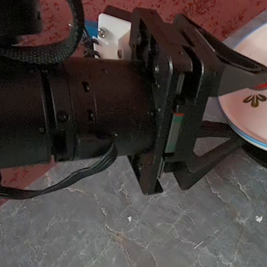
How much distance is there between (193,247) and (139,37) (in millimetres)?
160

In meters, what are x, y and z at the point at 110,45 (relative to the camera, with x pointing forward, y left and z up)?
(0.275, 0.012, 0.061)

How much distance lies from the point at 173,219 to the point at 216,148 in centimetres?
8.3

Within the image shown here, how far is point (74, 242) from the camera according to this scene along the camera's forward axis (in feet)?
1.17

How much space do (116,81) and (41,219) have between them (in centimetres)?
25.5

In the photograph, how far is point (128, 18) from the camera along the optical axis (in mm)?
286

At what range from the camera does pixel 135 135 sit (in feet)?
0.67

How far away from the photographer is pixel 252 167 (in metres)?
0.29

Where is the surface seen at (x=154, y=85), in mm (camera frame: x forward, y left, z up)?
(205, -14, 26)

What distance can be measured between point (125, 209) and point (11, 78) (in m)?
0.19

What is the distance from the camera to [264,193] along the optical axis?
262mm

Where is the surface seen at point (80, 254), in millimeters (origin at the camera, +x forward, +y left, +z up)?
(340, 48, -111)

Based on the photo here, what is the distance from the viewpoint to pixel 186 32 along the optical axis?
8.40 inches

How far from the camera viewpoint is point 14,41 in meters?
0.19

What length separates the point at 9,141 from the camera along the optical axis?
7.29 inches

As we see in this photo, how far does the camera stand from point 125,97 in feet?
0.66
